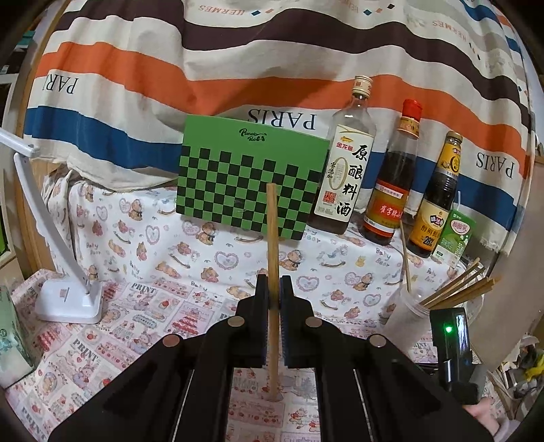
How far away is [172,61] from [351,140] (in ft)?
0.958

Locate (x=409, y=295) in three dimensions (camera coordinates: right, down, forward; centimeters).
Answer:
(22.5, 11.2, 27.0)

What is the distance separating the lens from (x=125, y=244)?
0.311m

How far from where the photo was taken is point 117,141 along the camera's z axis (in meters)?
0.254

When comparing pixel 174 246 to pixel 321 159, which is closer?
pixel 321 159

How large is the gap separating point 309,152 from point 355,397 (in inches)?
8.83

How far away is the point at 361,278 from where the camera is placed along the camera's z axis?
31.0 centimetres

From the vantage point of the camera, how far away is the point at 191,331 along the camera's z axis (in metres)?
0.248

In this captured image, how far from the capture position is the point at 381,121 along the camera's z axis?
0.270 metres

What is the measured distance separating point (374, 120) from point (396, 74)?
10.4cm

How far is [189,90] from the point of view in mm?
256

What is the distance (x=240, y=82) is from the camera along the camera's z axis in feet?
0.824

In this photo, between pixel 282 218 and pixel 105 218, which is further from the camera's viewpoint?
pixel 105 218

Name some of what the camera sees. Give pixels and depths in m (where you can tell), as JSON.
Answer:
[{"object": "white desk lamp", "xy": [68, 299]}, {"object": "wooden chopstick", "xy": [272, 245], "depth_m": 0.119}, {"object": "frosted plastic cup", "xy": [406, 315], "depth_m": 0.262}, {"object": "green checkered box", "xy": [248, 180], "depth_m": 0.238}, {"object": "small green carton", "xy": [454, 238]}]

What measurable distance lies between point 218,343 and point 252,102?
0.344 m

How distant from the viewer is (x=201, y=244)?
300mm

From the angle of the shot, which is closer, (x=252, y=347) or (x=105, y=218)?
(x=252, y=347)

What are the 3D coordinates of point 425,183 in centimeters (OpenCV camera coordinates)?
(28.0, -7.8, 29.7)
